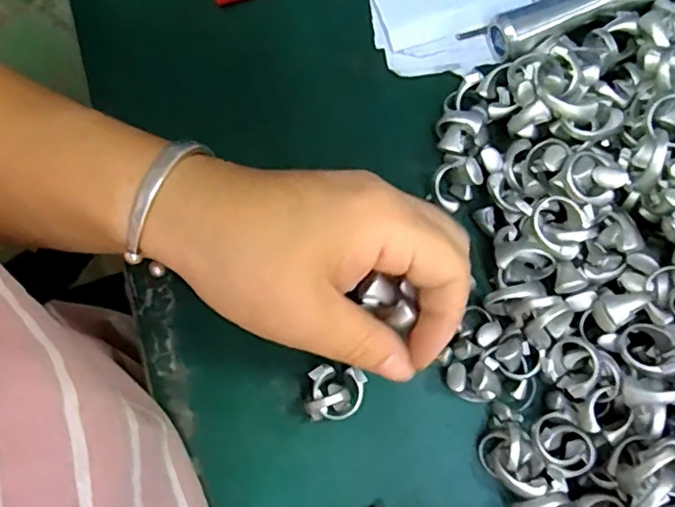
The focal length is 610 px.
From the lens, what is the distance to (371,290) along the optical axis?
9.06 inches

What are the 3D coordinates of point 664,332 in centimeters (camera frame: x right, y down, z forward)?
(13.5, 3.3, 24.9)

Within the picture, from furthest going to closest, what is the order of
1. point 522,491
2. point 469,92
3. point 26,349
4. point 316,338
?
1. point 469,92
2. point 522,491
3. point 316,338
4. point 26,349

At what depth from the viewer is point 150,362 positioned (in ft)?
0.940

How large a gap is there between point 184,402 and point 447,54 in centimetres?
21.3

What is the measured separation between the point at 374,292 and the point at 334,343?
28mm

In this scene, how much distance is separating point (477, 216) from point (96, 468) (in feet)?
0.622

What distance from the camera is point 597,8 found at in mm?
294

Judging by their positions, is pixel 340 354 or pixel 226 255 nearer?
pixel 226 255

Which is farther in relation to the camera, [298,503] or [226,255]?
[298,503]

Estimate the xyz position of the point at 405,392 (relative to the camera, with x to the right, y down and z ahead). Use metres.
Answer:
(0.031, 0.065, 0.281)

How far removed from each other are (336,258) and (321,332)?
2.8 centimetres

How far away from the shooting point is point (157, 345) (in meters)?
0.287

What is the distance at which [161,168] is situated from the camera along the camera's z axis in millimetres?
207

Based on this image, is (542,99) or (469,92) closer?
(542,99)

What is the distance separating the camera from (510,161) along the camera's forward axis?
0.913ft

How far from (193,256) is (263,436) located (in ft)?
0.383

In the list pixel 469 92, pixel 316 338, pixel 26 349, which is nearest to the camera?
pixel 26 349

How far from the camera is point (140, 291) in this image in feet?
0.952

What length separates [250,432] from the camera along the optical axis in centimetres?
28.1

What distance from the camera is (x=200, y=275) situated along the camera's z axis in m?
0.202

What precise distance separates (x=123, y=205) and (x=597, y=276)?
19.4cm

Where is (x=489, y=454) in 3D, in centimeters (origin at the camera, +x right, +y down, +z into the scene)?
(6.8, 9.0, 27.1)
